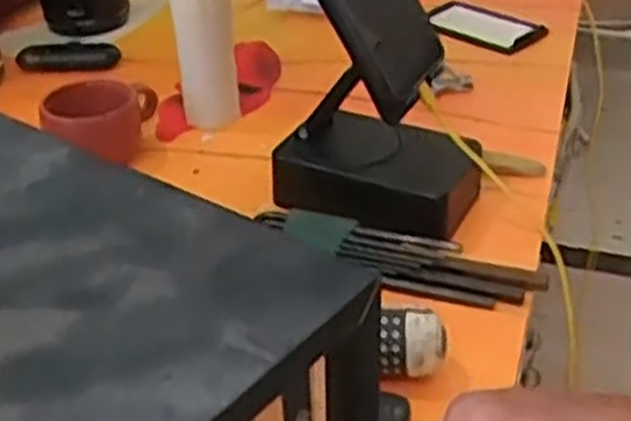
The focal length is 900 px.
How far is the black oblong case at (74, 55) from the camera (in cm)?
77.4
